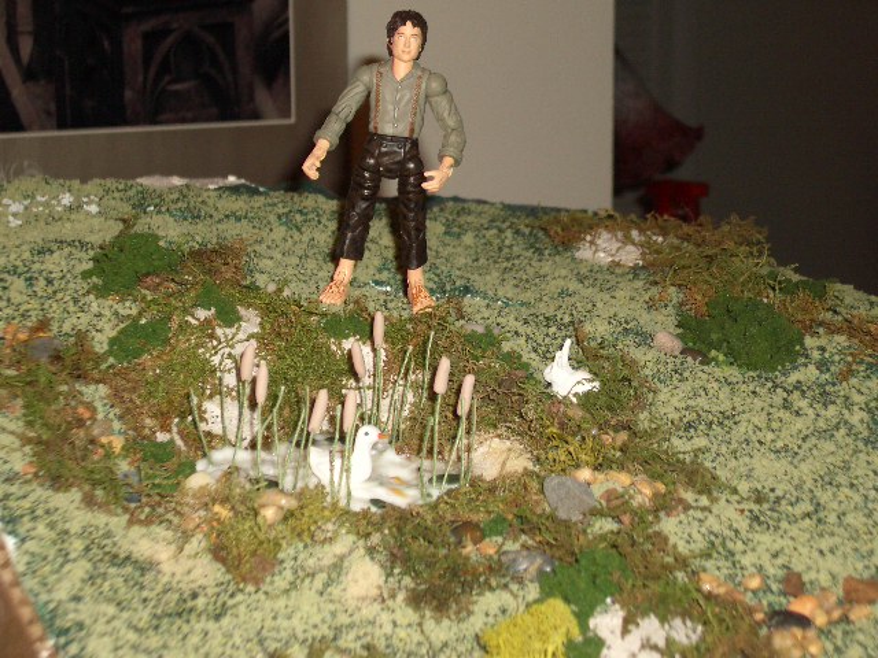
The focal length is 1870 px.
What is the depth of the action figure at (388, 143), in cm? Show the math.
Endpoints: (401, 9), (342, 304)
Real span ≈ 11.9 cm
Span in pixels = sqrt((401 - 342)^2 + (304 - 9)^2) = 301 px
Depth = focal length * real span / span in pixels = 1870 * 11.9 / 301 = 73.9 cm
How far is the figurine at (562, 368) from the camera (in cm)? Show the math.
Endpoints: (564, 340), (597, 390)
Real span ≈ 2.2 cm
Span in pixels = sqrt((597 - 564)^2 + (390 - 340)^2) = 60 px
Depth = focal length * real span / span in pixels = 1870 * 2.2 / 60 = 68.6 cm
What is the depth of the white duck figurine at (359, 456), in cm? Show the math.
Endpoints: (310, 468), (386, 438)
Real span ≈ 2.6 cm
Span in pixels = sqrt((386 - 310)^2 + (468 - 438)^2) = 82 px
Depth = focal length * real span / span in pixels = 1870 * 2.6 / 82 = 59.3 cm
